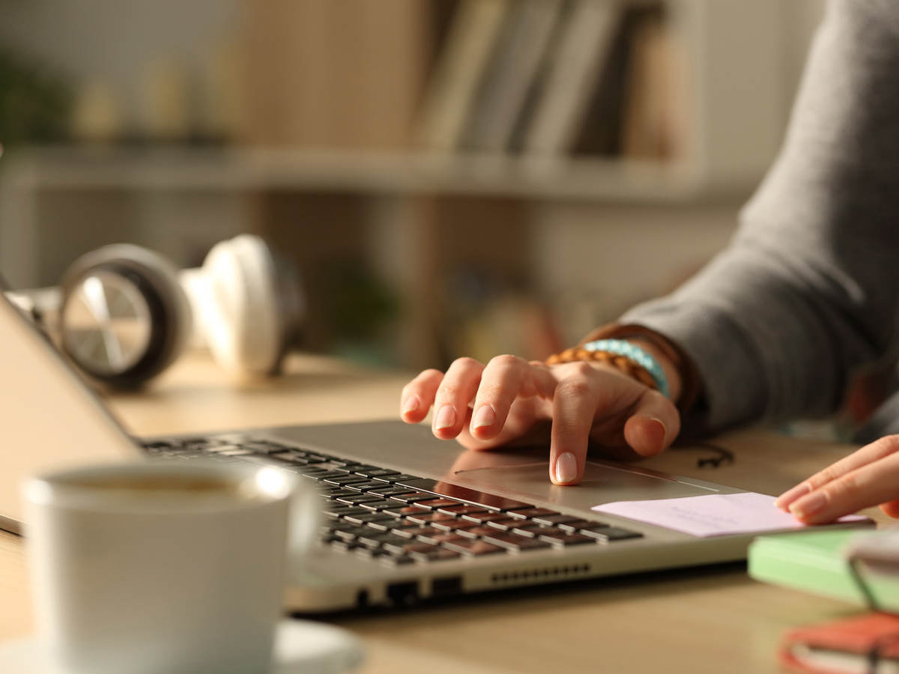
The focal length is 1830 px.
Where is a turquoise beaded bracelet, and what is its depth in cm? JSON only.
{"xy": [634, 356], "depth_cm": 94.4}
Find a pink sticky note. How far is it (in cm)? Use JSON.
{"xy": [711, 513], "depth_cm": 72.5}
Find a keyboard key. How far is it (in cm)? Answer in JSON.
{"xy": [464, 495], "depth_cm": 74.0}
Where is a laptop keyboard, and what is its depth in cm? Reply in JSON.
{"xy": [406, 507], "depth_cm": 71.3}
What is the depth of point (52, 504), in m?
0.547
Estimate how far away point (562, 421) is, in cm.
80.5
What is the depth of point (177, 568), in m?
0.547
